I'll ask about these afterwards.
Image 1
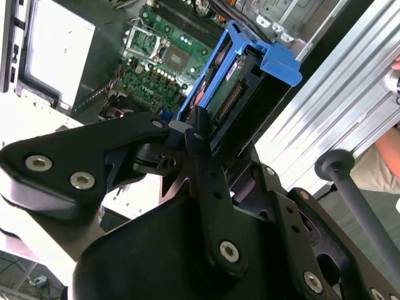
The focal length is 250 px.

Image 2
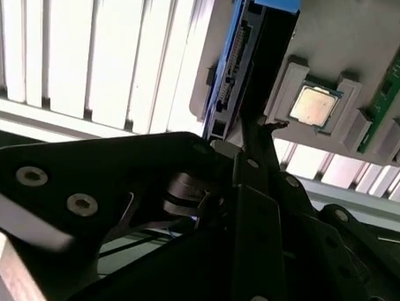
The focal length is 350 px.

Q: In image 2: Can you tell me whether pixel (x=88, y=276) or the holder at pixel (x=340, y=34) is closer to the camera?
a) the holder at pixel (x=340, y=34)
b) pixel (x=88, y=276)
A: b)
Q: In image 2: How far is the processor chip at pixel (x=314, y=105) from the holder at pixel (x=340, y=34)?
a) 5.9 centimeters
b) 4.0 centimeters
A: a)
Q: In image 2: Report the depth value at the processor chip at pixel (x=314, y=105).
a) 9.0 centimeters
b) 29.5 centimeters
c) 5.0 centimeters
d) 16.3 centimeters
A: b)
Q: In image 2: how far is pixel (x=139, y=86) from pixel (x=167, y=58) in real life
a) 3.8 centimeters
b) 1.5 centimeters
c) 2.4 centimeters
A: a)
